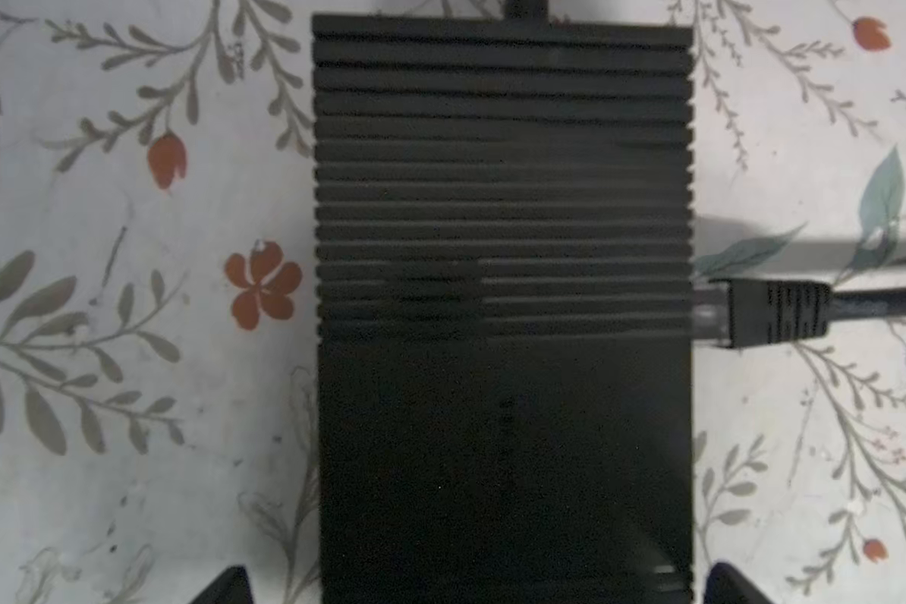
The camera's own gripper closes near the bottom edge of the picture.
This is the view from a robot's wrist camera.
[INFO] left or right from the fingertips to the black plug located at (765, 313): right
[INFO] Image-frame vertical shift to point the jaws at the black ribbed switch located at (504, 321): up
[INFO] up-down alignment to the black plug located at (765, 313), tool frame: up: 1.6 inches
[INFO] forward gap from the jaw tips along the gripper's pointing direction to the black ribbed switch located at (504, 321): 0.7 inches
